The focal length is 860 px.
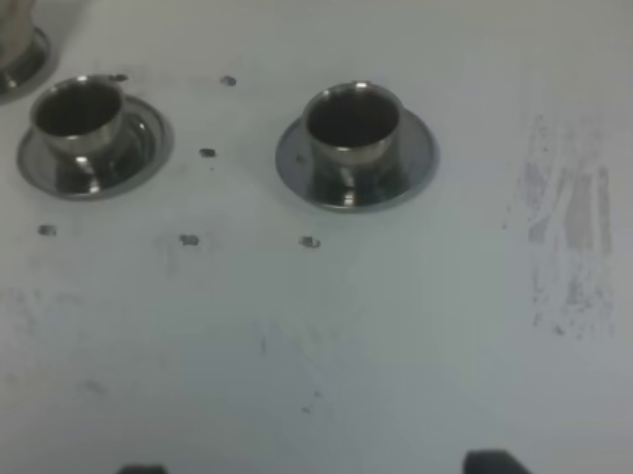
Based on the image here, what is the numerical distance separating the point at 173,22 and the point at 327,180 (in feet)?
0.73

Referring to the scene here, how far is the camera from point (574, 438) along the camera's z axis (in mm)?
397

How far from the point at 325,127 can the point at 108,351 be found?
17.7 cm

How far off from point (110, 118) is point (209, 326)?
0.16 meters

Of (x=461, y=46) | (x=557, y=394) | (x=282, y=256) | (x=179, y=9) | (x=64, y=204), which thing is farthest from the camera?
(x=179, y=9)

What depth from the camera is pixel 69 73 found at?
24.32 inches

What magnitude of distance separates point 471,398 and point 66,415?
0.20 metres

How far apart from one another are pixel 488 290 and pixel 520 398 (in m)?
0.07

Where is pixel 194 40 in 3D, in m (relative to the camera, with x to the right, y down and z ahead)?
(-0.088, -0.142, 0.634)

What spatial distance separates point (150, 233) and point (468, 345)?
0.20 meters

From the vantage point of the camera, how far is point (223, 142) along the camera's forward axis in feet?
1.82

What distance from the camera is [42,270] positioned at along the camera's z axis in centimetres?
49.0

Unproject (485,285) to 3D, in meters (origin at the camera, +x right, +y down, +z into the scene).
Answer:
(0.089, 0.026, 0.461)

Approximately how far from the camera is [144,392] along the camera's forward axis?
42.8cm

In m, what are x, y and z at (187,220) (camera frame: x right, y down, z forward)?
(-0.076, -0.010, 0.510)

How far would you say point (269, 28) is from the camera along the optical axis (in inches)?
25.10

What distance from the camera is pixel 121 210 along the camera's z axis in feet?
1.70

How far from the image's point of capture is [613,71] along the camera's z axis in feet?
1.88

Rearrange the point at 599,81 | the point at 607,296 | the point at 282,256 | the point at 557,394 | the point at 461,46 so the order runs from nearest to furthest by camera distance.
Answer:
the point at 557,394 < the point at 607,296 < the point at 282,256 < the point at 599,81 < the point at 461,46

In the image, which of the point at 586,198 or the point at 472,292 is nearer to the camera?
the point at 472,292

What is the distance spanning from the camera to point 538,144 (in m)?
0.53

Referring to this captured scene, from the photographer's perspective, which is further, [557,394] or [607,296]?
[607,296]

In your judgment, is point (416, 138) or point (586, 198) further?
point (416, 138)
